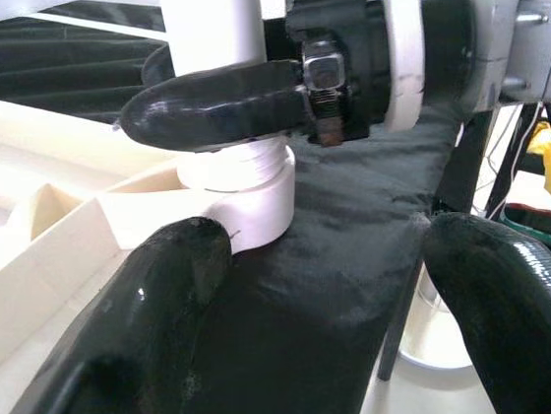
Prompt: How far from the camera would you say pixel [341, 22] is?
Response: roughly 12.3 centimeters

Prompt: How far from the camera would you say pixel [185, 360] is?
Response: roughly 7.4 centimeters

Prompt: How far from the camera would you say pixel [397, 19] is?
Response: roughly 12.0 centimeters

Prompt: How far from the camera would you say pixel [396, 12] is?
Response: roughly 12.0 centimeters

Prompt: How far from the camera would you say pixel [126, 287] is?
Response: roughly 6.6 centimeters

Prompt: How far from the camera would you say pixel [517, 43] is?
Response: roughly 12.4 centimeters

